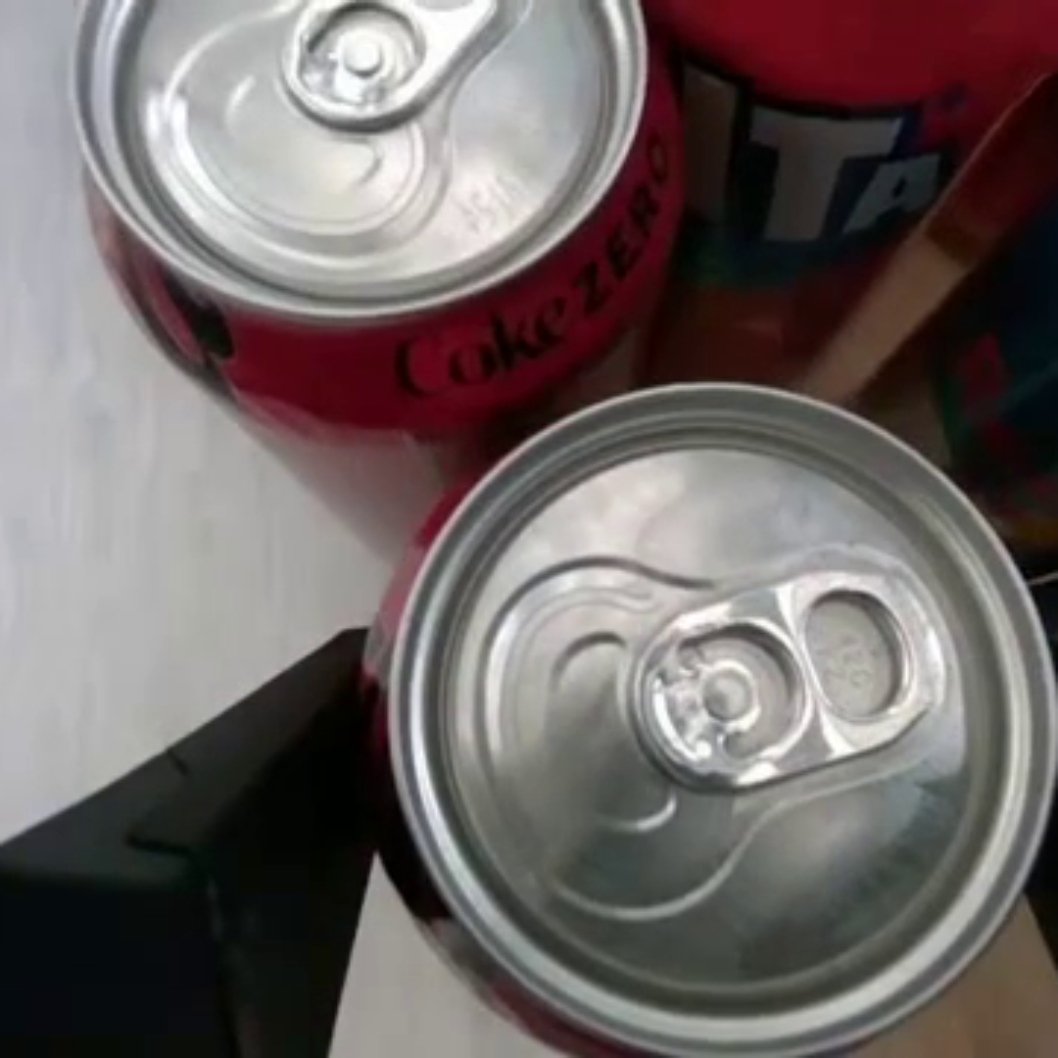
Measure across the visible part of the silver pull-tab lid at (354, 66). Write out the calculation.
Real size ≈ 1.6 cm
Edges: (283, 66), (462, 66)
Size in the image = 462 − 283 = 179 px
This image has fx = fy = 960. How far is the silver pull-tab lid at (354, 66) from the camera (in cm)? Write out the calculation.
Distance = focal length × real size ÷ size in the image = 960 × 1.6 ÷ 179 = 8.6 cm
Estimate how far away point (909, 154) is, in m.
0.12
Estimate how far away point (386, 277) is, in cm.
8.5
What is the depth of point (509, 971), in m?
0.08
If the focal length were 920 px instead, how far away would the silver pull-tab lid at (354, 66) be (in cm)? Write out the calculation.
Distance = focal length × real size ÷ size in the image = 920 × 1.6 ÷ 179 = 8.2 cm
